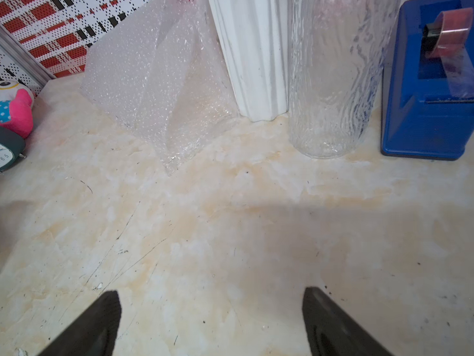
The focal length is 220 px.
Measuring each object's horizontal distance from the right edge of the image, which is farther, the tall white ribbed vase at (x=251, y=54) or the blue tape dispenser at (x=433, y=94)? The tall white ribbed vase.
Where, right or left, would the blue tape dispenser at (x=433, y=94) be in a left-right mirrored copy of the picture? Left.
